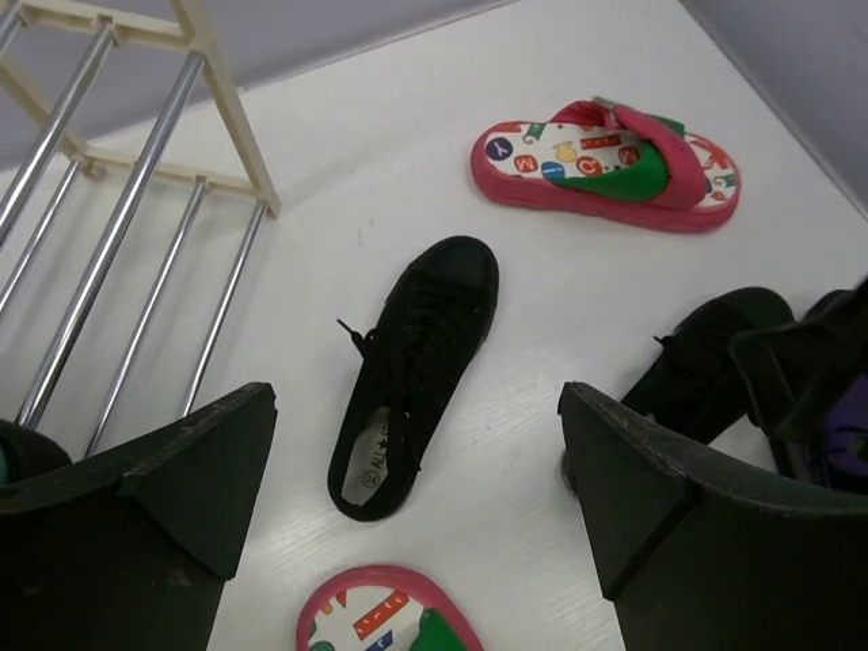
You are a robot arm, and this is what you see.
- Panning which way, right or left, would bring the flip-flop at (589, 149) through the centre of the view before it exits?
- Right.
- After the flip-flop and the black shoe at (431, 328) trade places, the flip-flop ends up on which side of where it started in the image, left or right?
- Left.
